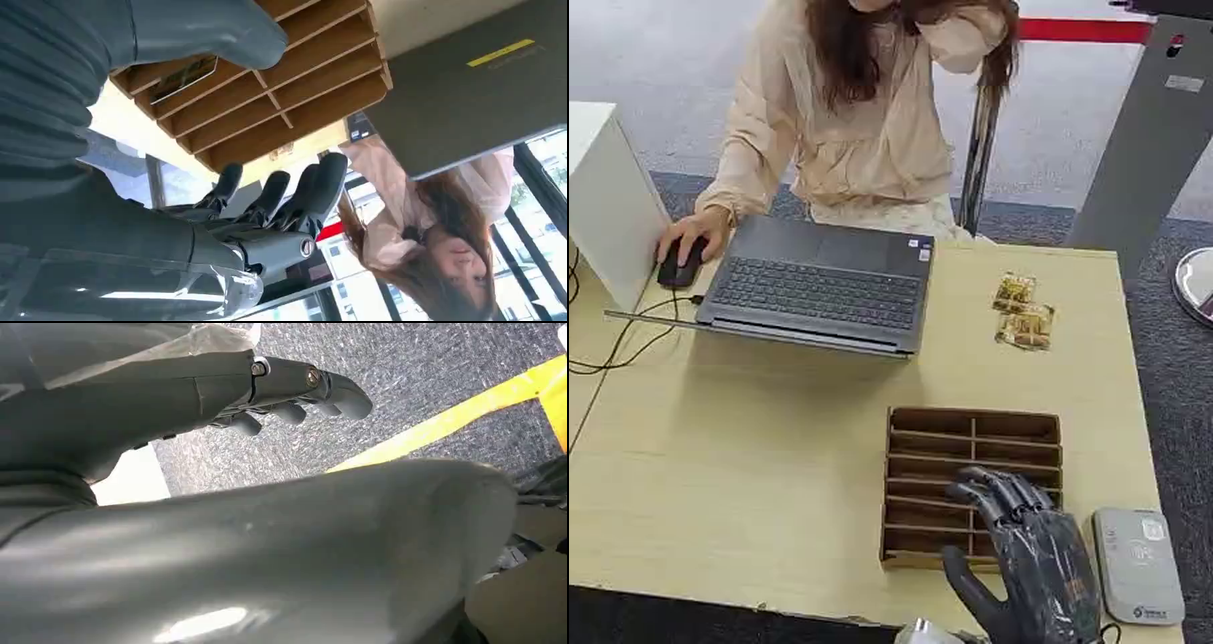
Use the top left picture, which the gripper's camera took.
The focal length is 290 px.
Query: how far away is the card located at column 183, row 76 from the camera in this shot
Result: 22 cm.
Query: Which is at a greater distance from the camera, pixel column 513, row 213 or pixel column 492, row 122?
Result: Pixel column 513, row 213 is further.
Query: If you stretched a string from the rack located at column 295, row 87 straight to pixel column 268, row 86, how long would it be?
Result: Around 3 cm, point to point.
Query: From where this photo was taken, how far away is pixel column 536, row 177?
Result: Around 276 cm.
Query: In three-dimensional space, how far apart are pixel column 307, row 25 and the card located at column 183, row 76?
Result: About 10 cm apart.
Query: Kindly provide the distance between pixel column 495, row 82 and pixel column 536, row 177.
Result: Roughly 329 cm.
Query: Taking 20 cm as the threshold, is the rack located at column 295, row 87 beyond it from the camera? Answer yes or no.
Result: yes
Query: Need depth of pixel column 268, row 86 from the camera.
Result: About 25 cm from the camera.
